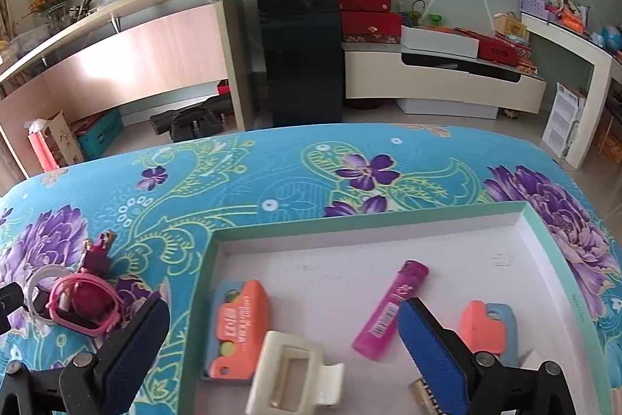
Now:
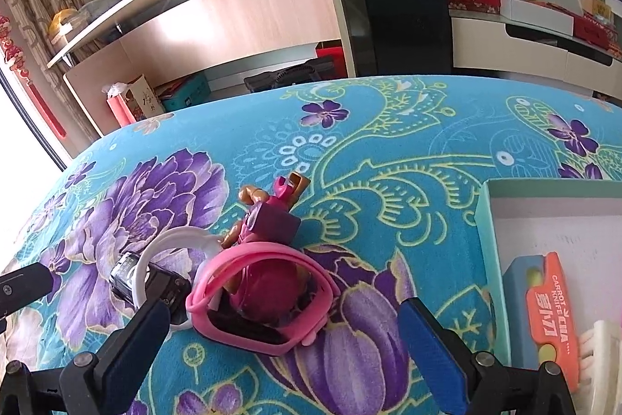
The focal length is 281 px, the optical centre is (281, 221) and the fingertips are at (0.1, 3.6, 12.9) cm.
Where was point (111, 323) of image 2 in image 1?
[22, 327]
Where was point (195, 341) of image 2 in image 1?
[62, 332]
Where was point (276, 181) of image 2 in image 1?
[100, 236]
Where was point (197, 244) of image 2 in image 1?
[60, 274]
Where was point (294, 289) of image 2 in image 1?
[100, 300]
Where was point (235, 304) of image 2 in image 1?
[74, 307]
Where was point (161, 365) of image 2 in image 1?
[45, 348]
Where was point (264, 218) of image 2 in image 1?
[88, 259]
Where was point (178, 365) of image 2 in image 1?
[53, 347]
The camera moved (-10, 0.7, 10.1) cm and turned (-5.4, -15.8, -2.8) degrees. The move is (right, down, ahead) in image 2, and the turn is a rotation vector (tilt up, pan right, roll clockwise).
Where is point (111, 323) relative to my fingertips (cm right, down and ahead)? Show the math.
Match in image 1: (22, 327)
Lens distortion: too large to triangulate
Estimated depth ≈ 16.2 cm
Right of the camera ≈ -11.9 cm
Down from the camera ≈ 7.2 cm
Offset = (right, down, depth) - fingertips = (-11.9, 7.2, 16.2) - (0.1, 3.6, 12.9) = (-12.0, 3.6, 3.3) cm
Would closing now pinch that exact spot? no
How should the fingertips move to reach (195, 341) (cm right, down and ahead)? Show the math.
Match in image 1: (62, 332)
Lens distortion: too large to triangulate
Estimated depth ≈ 14.1 cm
Right of the camera ≈ -4.8 cm
Down from the camera ≈ 6.7 cm
Offset = (right, down, depth) - fingertips = (-4.8, 6.7, 14.1) - (0.1, 3.6, 12.9) = (-4.9, 3.1, 1.2) cm
Would closing now pinch that exact spot? no
